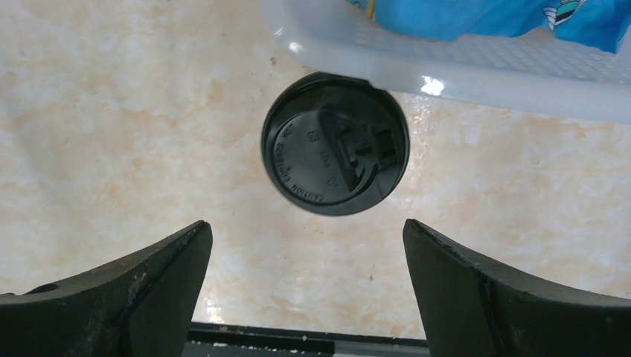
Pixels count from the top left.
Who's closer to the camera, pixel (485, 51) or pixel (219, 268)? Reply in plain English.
In this photo, of pixel (485, 51) and pixel (219, 268), the one closer to the camera is pixel (485, 51).
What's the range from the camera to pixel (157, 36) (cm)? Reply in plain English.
Pixel (157, 36) is at a depth of 26.3 centimetres.
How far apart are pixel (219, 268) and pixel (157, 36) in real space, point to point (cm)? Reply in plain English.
The 3D distance between pixel (219, 268) and pixel (157, 36) comes to 23.7 centimetres.
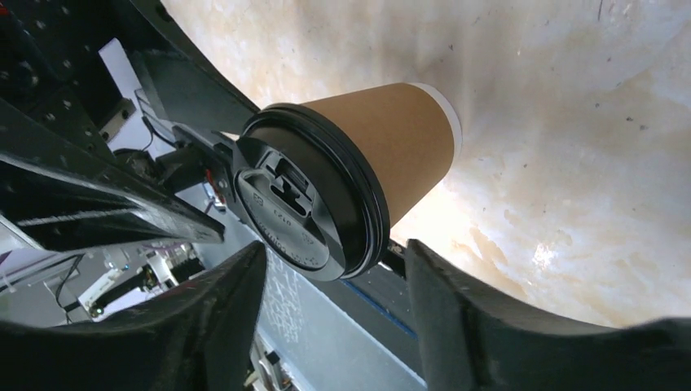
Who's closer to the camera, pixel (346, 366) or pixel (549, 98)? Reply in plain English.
In this photo, of pixel (346, 366) and pixel (549, 98), the one closer to the camera is pixel (549, 98).
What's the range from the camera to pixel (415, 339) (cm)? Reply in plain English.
Pixel (415, 339) is at a depth of 32.7 centimetres.
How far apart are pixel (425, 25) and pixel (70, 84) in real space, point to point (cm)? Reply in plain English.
The 3D distance between pixel (425, 25) and pixel (70, 84) comes to 17.5 centimetres.
